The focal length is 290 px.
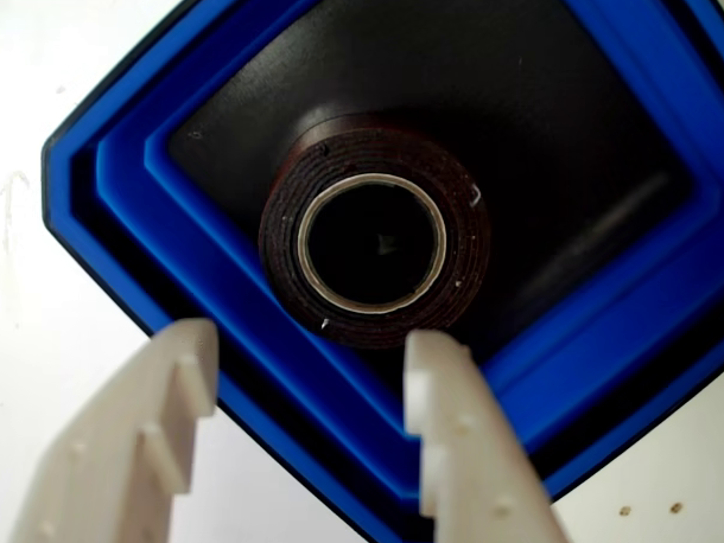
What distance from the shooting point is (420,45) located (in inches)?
5.90

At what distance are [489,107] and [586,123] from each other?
5.4 centimetres

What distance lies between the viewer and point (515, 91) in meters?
0.16

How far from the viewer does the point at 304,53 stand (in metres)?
0.15

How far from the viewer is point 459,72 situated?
153mm

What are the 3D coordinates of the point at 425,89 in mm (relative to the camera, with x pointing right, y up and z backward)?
(33, 96, -155)

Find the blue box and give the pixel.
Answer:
[128, 167]

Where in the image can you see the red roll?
(370, 243)

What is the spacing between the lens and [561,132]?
0.529ft

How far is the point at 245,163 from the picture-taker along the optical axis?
163mm

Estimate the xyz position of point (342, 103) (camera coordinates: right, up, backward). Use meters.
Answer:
(-0.011, 0.089, -0.156)

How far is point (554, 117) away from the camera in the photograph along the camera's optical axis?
15.9 cm

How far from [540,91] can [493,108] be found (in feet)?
0.08

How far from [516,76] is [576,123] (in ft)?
0.14

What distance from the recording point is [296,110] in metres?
0.16

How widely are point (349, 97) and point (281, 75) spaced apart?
1.46 inches
